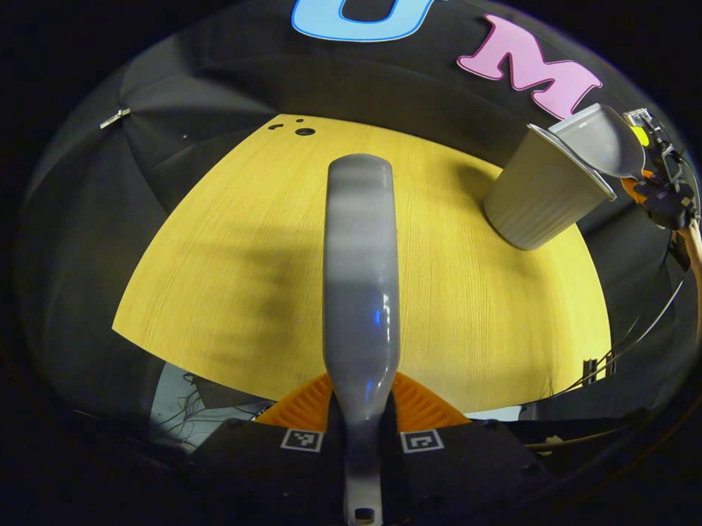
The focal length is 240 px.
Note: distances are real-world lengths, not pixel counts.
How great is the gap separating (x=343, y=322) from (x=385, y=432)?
0.199ft

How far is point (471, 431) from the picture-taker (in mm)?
57

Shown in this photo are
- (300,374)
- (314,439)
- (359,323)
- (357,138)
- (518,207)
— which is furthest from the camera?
(357,138)

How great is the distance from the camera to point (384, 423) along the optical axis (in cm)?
8.3

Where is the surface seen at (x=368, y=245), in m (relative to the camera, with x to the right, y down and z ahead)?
(0.008, -0.010, 0.110)

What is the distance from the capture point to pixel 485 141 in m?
0.489

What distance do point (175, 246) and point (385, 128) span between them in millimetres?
609

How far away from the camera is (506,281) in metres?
0.350

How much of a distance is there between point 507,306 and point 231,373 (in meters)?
0.429

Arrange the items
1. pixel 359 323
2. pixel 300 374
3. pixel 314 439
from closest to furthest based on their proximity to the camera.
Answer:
pixel 314 439 → pixel 359 323 → pixel 300 374

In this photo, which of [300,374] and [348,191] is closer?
[348,191]

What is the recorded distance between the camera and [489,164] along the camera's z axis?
56.2 cm

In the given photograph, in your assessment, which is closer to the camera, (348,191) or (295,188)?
(348,191)

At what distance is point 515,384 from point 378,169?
1.287 ft

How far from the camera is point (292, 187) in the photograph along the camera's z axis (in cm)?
39.7

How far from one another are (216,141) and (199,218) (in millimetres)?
398

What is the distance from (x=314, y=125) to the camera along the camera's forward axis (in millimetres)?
533

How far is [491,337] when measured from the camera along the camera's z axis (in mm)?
294

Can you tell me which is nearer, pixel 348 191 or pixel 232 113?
pixel 348 191

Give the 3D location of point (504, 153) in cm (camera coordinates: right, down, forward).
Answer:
(44.2, -36.7, 50.2)

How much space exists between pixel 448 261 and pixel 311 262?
0.708 ft

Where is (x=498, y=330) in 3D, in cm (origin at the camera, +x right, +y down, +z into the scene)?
(23.0, 12.1, 30.1)

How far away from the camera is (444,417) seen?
0.076 meters
